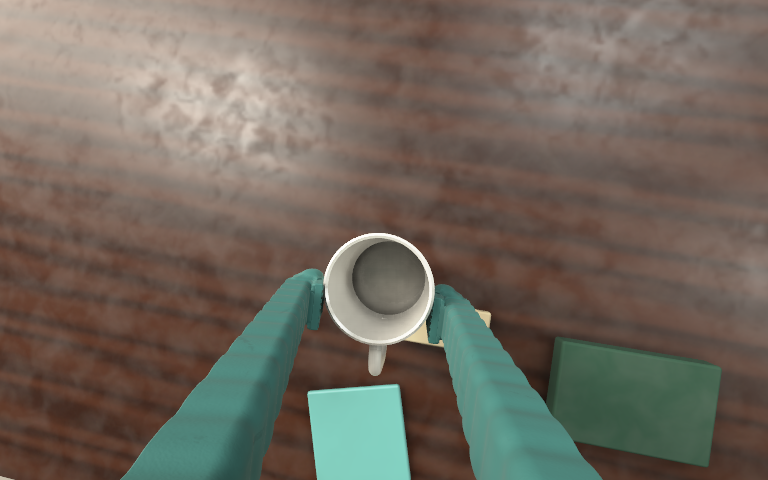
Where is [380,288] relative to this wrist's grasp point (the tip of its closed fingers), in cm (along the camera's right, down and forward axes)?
(0.3, -0.6, 5.4)

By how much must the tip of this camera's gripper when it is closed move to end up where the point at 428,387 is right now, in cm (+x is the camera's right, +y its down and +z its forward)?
(6.7, 14.2, 14.9)

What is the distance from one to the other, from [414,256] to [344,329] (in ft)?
0.39

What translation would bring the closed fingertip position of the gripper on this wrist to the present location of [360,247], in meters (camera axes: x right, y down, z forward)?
(-0.015, -0.051, 0.016)

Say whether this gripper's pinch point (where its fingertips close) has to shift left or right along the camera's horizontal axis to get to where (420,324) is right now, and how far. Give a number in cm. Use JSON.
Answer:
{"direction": "right", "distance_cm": 3.6}

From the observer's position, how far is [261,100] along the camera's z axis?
1.576 feet

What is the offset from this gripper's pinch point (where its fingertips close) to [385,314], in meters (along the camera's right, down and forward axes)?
(0.009, 0.021, 0.053)

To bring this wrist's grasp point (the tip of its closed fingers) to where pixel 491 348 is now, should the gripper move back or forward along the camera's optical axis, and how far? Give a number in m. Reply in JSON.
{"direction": "back", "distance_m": 0.132}

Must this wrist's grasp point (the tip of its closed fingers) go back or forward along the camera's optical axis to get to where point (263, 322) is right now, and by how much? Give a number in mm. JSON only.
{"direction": "back", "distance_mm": 135}

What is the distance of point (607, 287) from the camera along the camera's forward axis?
1.390 ft

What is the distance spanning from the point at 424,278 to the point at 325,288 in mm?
120

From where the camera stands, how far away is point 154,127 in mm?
498

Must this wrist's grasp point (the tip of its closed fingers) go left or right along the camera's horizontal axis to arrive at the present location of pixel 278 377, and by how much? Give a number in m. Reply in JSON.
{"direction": "left", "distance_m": 0.031}

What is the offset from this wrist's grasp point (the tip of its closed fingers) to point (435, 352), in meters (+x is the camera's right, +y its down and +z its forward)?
(0.077, 0.094, 0.149)

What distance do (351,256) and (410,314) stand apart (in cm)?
7.9

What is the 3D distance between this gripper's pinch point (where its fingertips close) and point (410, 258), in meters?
0.07

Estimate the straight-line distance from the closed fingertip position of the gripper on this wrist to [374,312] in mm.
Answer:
55

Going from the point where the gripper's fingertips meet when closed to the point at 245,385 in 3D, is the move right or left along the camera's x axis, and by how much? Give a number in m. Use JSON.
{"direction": "left", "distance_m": 0.035}

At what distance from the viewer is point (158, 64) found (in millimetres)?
499

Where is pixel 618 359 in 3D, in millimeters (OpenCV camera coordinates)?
(282, 144, 397)
